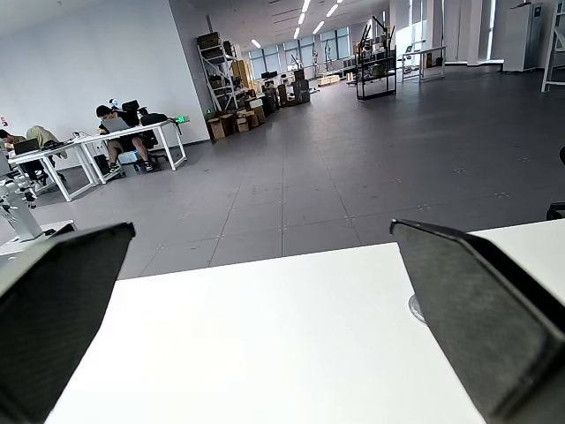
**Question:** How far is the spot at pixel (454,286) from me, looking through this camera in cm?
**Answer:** ~6.7 centimetres

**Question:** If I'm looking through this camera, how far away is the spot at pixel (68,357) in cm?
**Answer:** ~6.7 centimetres

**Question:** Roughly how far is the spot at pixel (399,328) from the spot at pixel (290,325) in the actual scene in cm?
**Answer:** ~13.9 centimetres

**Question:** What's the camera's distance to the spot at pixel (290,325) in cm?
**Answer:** ~36.7 centimetres

